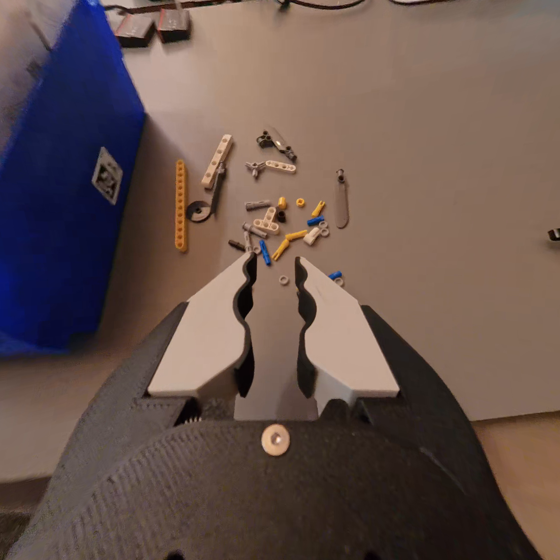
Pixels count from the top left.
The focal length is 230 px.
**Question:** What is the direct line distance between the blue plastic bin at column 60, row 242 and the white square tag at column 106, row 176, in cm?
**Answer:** 8 cm

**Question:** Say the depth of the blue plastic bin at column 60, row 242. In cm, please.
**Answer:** 16 cm

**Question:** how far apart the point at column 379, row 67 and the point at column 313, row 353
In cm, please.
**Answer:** 38 cm

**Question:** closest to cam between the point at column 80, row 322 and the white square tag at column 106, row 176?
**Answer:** the point at column 80, row 322

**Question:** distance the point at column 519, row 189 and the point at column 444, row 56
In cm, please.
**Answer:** 21 cm

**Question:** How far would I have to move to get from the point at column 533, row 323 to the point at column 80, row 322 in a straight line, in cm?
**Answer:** 34 cm

